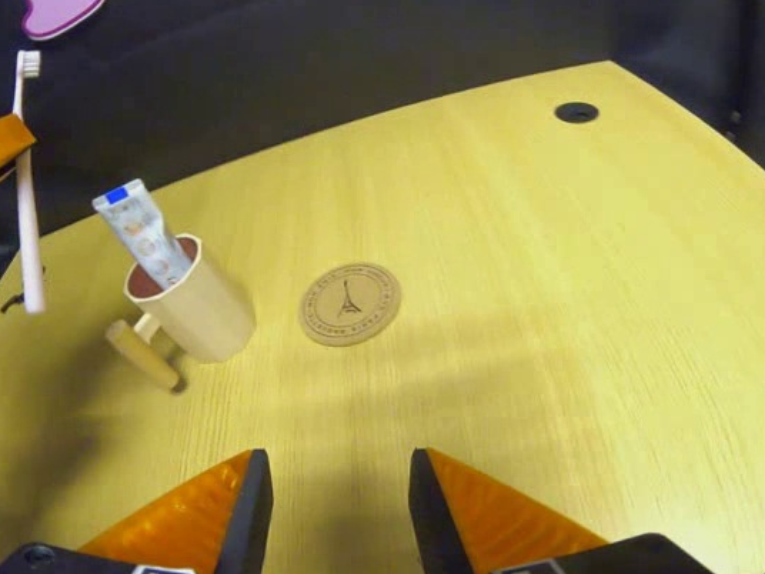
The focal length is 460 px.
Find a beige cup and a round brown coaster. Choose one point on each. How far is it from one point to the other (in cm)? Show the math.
Beige cup: pixel (200, 304), depth ≈ 35.7 cm
Round brown coaster: pixel (351, 304), depth ≈ 38.7 cm
Difference across the image ≈ 12.3 cm
Depth difference = 38.7 − 35.7 = 3.0 cm
Total distance = √(difference across the image² + depth difference²) = √(12.3² + 3.0²) = 12.7 cm
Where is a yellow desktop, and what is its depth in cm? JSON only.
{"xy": [557, 304], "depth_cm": 30.8}
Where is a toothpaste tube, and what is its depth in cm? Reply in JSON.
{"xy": [142, 229], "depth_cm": 33.7}
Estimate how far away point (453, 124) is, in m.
0.54
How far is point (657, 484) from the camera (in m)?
0.18
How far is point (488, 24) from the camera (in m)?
0.49
